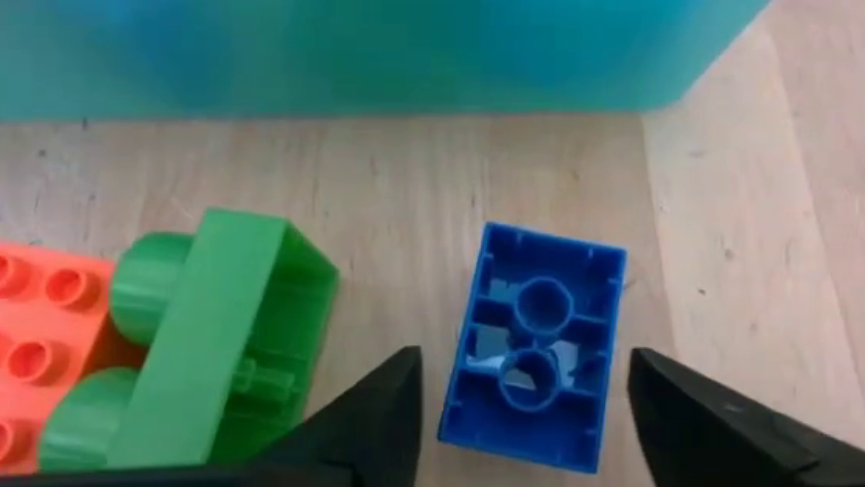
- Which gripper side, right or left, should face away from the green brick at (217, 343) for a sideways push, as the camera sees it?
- right
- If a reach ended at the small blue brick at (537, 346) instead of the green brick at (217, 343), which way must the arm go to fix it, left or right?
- left
